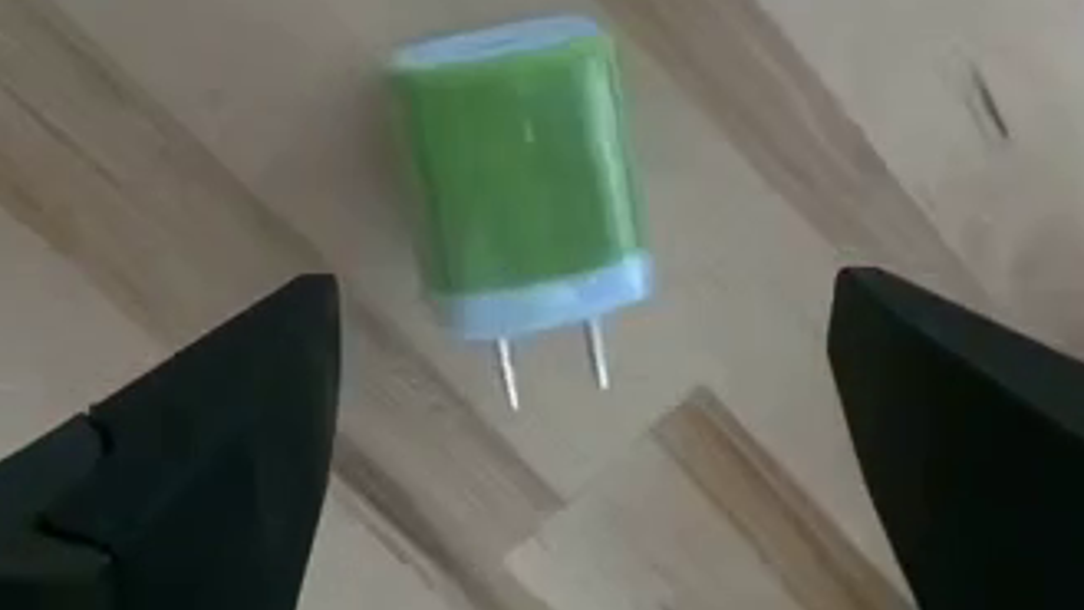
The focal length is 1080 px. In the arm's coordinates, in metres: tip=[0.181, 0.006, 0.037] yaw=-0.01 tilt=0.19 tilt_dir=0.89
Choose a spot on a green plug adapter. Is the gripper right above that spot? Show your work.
Green plug adapter: at (518, 206)
Going straight down, the gripper lands at: (576, 259)
Offset right in the picture ≈ -0.007 m
Offset up in the picture ≈ 0.007 m
Picture right, in the arm's axes = (cos(yaw), sin(yaw)) = (cos(-0.01), sin(-0.01)) = (1.000, -0.010)
Picture up, in the arm's axes = (-sin(yaw), cos(yaw)) = (0.010, 1.000)
Move = offset right × picture right + offset up × picture up = -0.007 × (1.000, -0.010) + 0.007 × (0.010, 1.000) = (-0.007, 0.007) m
Target = tip + move = (0.181, 0.006) + (-0.007, 0.007) = (0.174, 0.013) m
Length of the move = √((-0.007)² + 0.007²) = 0.010 m
Lined up (within 0.02 m)? 0.010 < 0.02, so yes
